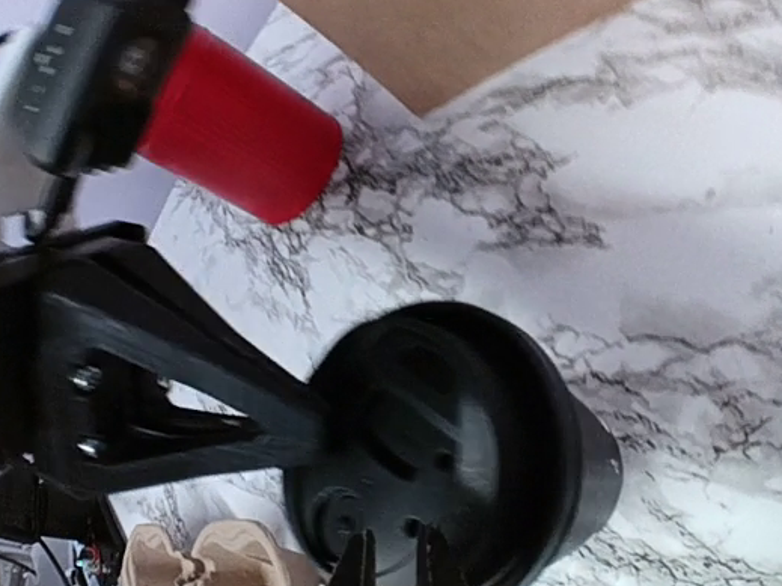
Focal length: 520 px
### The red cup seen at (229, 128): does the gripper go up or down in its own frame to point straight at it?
Move the gripper up.

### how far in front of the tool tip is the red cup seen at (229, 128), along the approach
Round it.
The red cup seen at (229, 128): 28 centimeters.

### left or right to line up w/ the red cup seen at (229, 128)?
Left, I think.

